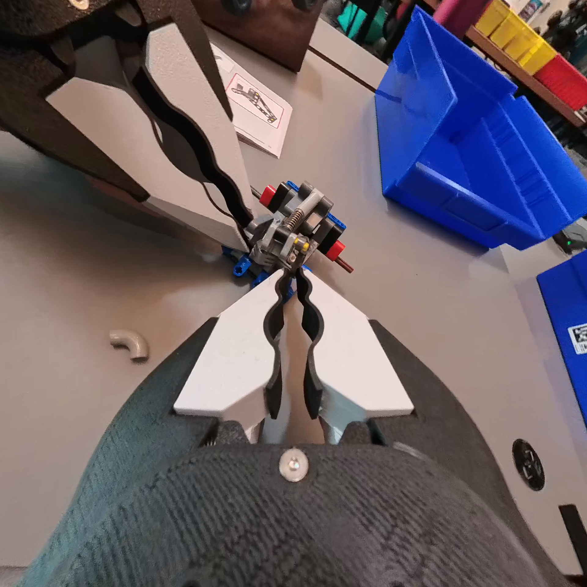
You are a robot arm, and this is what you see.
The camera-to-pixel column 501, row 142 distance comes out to 38.1 cm.
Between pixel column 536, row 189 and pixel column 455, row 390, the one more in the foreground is pixel column 455, row 390.
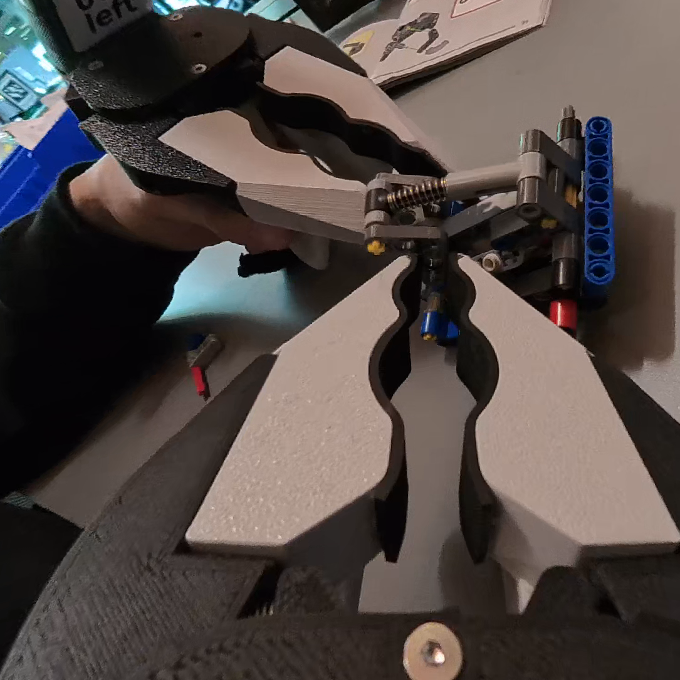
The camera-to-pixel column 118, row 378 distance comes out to 38.0 cm.
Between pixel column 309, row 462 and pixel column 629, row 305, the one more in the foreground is pixel column 309, row 462.
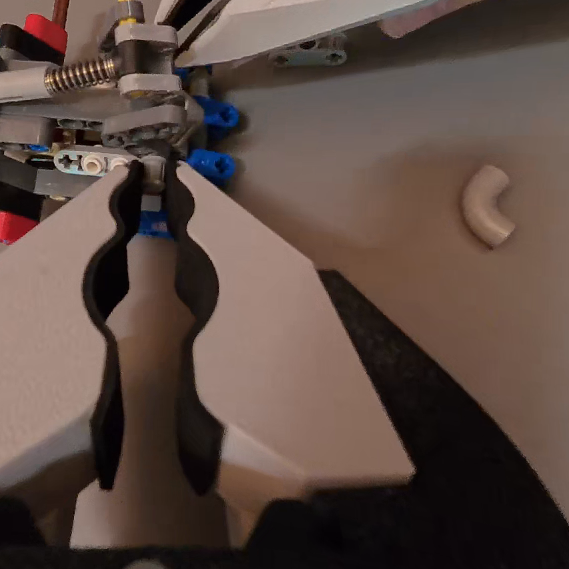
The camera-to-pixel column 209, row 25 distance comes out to 12.6 cm.
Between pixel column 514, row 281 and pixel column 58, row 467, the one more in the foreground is pixel column 58, row 467.
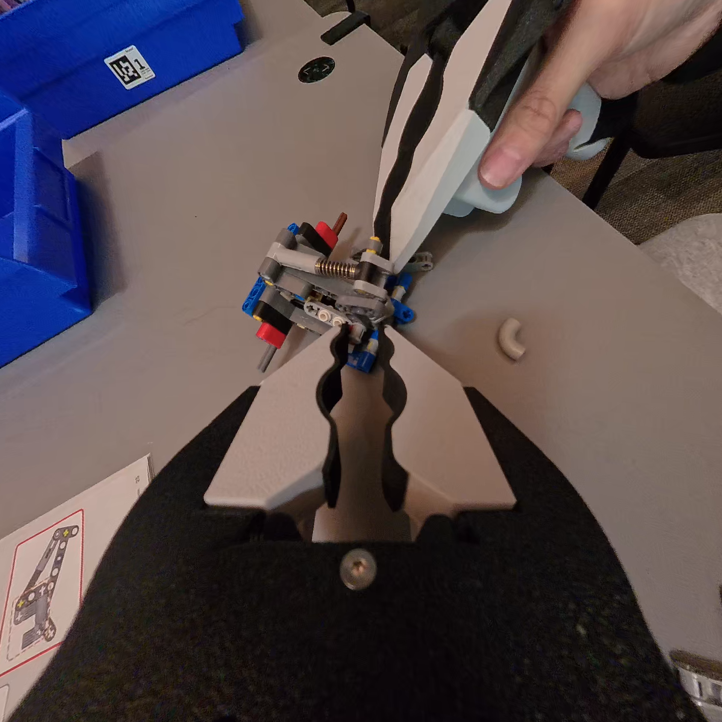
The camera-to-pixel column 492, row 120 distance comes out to 11.4 cm.
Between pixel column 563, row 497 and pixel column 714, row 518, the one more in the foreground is pixel column 563, row 497.
